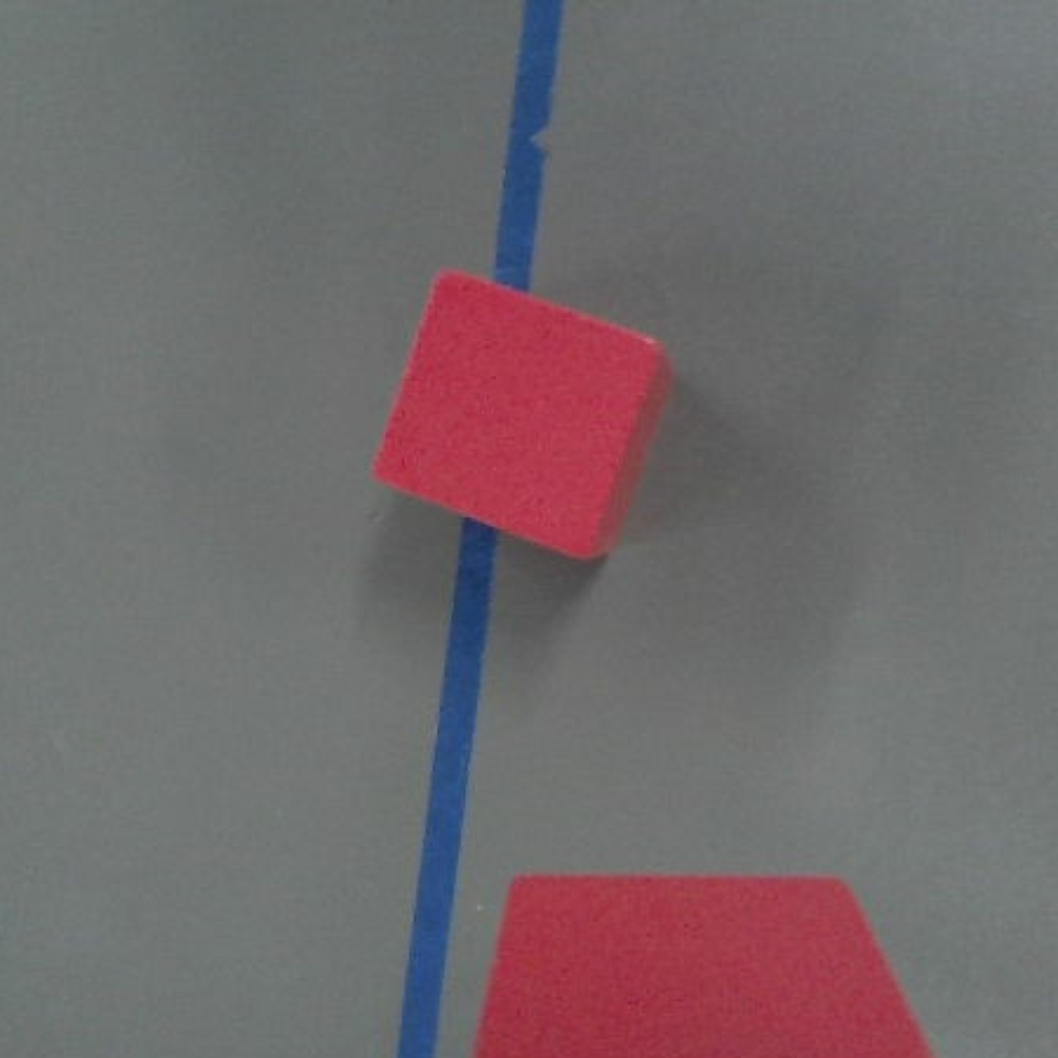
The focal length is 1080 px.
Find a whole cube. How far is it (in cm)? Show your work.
Pixel: (530, 403)
Opposite edges: (486, 523), (561, 308)
Apparent size = sqrt((561 - 486)^2 + (523 - 308)^2) = 228 px
Actual size: about 4.8 cm
Depth = focal length * actual size / apparent size = 1080 * 4.8 / 228 = 22.7 cm
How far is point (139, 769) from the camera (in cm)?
30.0
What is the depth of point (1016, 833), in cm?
26.6
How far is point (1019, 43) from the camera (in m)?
0.258
